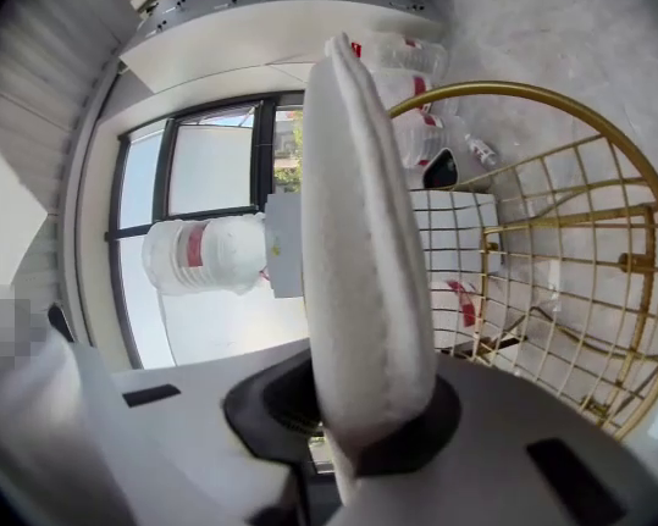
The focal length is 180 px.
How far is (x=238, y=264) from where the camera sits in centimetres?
52.8

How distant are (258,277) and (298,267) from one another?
177 mm

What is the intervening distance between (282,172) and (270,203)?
32.49 inches

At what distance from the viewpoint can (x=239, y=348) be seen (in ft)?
3.890

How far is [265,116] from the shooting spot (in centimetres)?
100.7

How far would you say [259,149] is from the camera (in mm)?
1020

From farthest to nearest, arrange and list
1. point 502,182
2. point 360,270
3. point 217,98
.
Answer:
point 217,98
point 502,182
point 360,270

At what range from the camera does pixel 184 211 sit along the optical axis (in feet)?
3.599

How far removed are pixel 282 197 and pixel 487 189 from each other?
73.3 cm

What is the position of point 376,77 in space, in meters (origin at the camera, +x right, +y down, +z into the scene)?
(0.188, -0.802, 0.556)

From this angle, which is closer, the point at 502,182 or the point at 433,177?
the point at 502,182

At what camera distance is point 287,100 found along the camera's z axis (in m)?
1.020

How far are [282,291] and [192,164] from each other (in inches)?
51.60

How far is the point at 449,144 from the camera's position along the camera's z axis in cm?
57.9

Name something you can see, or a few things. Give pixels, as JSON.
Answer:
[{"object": "cushion", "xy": [359, 244]}]

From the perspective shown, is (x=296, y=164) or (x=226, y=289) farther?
(x=296, y=164)

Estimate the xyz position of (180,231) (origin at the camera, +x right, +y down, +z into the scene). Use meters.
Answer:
(-0.484, -0.093, 0.512)

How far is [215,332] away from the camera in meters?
1.167
